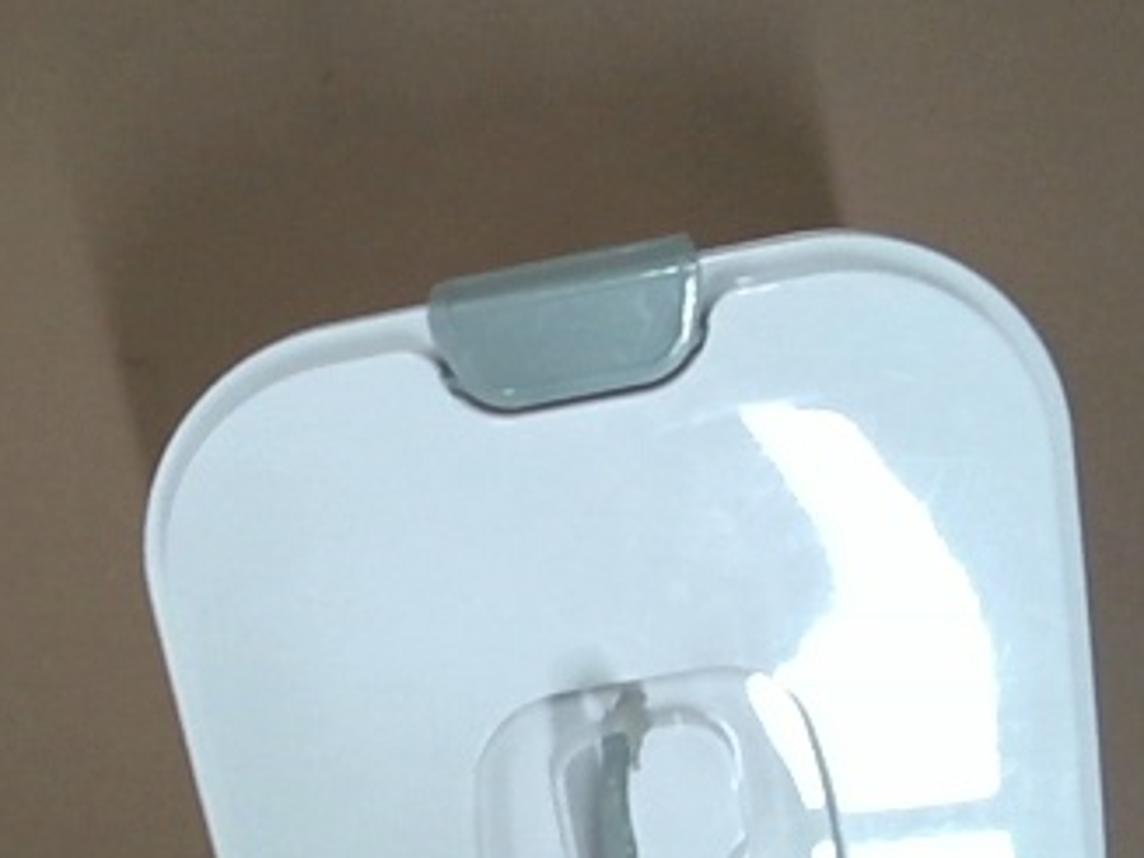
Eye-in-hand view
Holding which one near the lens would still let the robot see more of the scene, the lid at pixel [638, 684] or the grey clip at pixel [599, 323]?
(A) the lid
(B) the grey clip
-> B
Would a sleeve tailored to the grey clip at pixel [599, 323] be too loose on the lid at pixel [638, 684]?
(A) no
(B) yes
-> A
